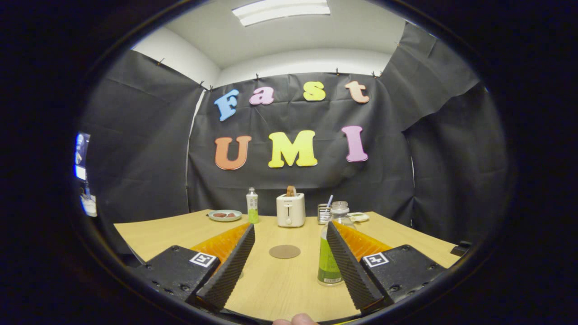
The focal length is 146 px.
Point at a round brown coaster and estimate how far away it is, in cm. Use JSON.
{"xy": [284, 251], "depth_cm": 37.4}
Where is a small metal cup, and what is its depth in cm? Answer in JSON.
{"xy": [323, 214], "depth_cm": 67.5}
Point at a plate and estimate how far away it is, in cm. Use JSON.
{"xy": [224, 215], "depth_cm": 73.2}
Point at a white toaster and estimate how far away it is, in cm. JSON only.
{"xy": [290, 209], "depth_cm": 63.8}
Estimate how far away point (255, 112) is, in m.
1.116
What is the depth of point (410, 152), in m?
0.774
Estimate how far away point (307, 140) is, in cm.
101.9
